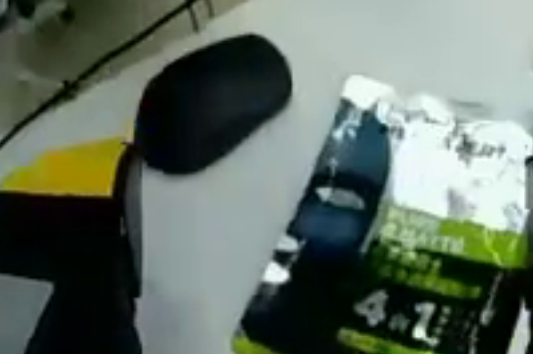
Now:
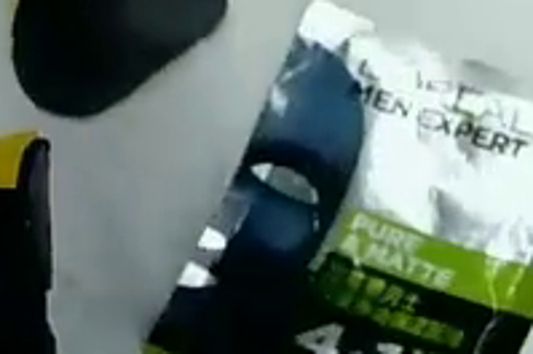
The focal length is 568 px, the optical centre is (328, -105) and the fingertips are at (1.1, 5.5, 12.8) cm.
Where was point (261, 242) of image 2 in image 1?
[324, 242]
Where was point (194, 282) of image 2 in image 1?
[274, 278]
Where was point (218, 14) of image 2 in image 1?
[286, 93]
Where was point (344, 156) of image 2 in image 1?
[379, 174]
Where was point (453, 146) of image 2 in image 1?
[455, 157]
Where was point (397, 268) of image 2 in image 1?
[423, 243]
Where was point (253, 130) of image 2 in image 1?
[313, 169]
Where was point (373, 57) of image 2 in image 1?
[394, 108]
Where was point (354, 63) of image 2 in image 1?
[382, 113]
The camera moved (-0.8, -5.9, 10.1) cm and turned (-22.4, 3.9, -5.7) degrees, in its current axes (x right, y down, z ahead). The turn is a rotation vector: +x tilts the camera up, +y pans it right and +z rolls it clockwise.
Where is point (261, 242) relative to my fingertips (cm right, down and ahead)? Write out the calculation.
Match in image 1: (324, 242)
Lens distortion: noticeable, but triangulation still works here
With the camera's turn undone = (324, 242) rotated by (22.4, -3.9, 5.7) degrees = (268, -17)
Disparity in y = -17 - 242 = -259 px
Pixels from centre = -17 - (-105) = 88 px
Depth = (focal length * move down - pixels from centre * move ahead) / disparity = (568 * (-5.9) - 88 * 10.1) / (-259) = (-3351.2 - 888.8) / (-259) = -4240 / (-259) = 16.4 cm
Right of the camera ~ -2.3 cm
Down from the camera ~ 11.7 cm
From the fingertips = (right, down, depth) - fingertips = (-2.3, 11.7, 16.4) - (1.1, 5.5, 12.8) = (-3.4, 6.2, 3.6) cm
Between the fingers? no
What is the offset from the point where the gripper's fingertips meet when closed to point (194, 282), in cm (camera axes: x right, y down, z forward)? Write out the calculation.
Match in image 1: (274, 278)
Lens distortion: noticeable, but triangulation still works here
With the camera's turn undone = (274, 278) rotated by (22.4, -3.9, 5.7) degrees = (223, 6)
Disparity in y = 6 - 282 = -276 px
Pixels from centre = 6 - (-105) = 111 px
Depth = (focal length * move down - pixels from centre * move ahead) / disparity = (568 * (-5.9) - 111 * 10.1) / (-276) = (-3351.2 - 1121.1) / (-276) = -4472.3 / (-276) = 16.2 cm
Right of the camera ~ -4.8 cm
Down from the camera ~ 13.7 cm
From the fingertips = (right, down, depth) - fingertips = (-4.8, 13.7, 16.2) - (1.1, 5.5, 12.8) = (-5.9, 8.2, 3.4) cm
Between the fingers? no
